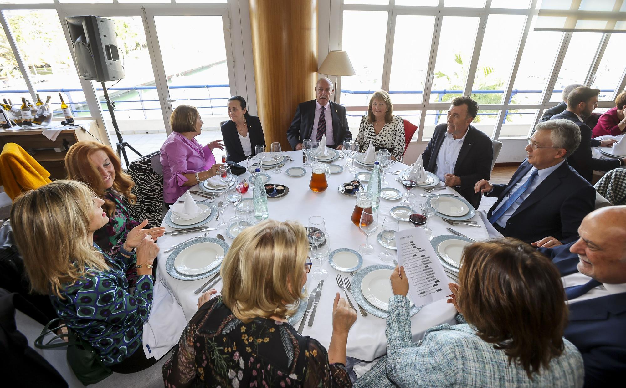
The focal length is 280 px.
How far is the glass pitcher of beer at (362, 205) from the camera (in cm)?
161.2
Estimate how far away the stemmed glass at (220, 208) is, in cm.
170.6
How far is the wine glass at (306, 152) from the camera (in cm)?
250.4
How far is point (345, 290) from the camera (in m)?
1.242
